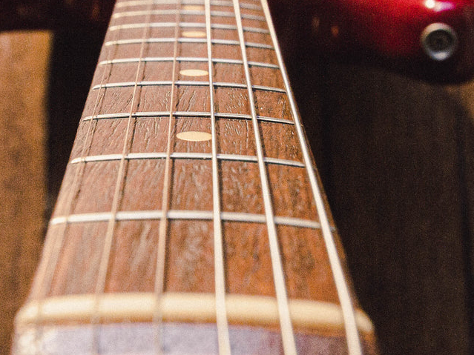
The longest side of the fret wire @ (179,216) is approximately 4.2cm.
